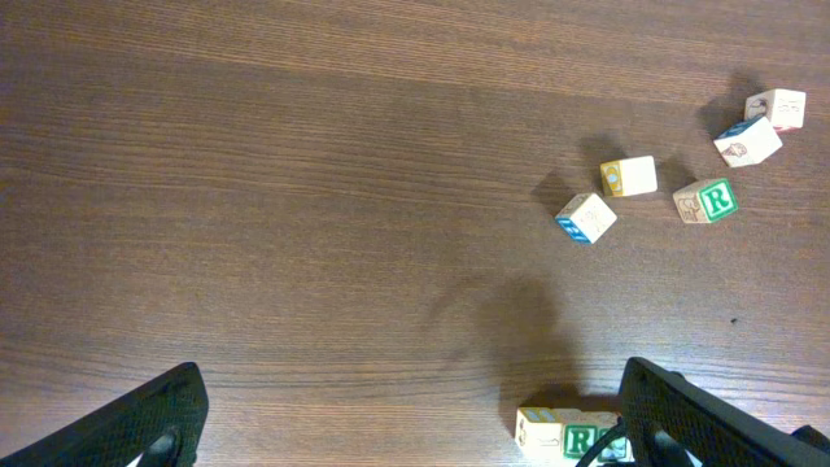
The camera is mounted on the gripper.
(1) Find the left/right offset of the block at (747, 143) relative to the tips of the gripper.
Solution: right: 288 millimetres
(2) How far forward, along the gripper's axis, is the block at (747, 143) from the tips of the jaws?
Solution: approximately 289 millimetres
